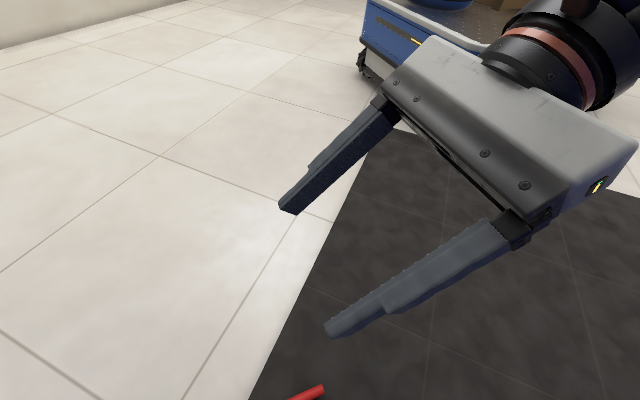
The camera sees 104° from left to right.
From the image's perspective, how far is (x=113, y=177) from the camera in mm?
584

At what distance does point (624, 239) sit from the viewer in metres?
0.557

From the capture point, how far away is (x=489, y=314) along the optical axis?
43.0 cm

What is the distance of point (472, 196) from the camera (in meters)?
0.612

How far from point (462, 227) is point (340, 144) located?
1.519 feet

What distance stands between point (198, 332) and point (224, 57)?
107.4cm

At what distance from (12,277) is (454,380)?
0.729 m

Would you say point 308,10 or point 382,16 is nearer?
point 382,16

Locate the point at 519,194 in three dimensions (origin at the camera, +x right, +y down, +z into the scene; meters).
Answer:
(0.092, -0.003, 0.115)

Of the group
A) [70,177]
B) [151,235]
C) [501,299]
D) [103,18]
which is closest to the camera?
[501,299]

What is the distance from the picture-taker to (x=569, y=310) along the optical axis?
444 mm

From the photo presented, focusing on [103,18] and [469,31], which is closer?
[469,31]

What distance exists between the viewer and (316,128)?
0.769 meters

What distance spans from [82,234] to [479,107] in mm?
657

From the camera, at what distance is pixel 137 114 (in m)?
0.753

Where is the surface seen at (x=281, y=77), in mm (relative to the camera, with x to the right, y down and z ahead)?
(-150, -477, 977)

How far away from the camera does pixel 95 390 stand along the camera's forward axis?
337 mm

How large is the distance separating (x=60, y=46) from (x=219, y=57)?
635 mm

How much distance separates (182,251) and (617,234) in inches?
36.81

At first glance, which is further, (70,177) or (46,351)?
(70,177)

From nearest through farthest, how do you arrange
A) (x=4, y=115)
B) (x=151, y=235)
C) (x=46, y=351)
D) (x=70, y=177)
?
(x=46, y=351) → (x=151, y=235) → (x=70, y=177) → (x=4, y=115)

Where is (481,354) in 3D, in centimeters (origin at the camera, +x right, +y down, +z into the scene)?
(25.0, 24.0, 38.9)

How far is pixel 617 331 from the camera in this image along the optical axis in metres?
0.426
